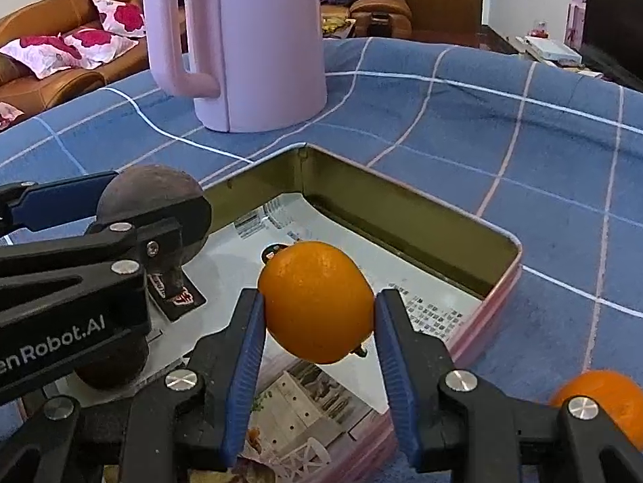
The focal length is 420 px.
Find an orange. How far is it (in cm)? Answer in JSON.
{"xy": [320, 302], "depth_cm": 11.5}
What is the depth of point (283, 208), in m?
0.263
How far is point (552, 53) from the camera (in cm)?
169.3
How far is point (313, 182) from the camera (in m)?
0.263
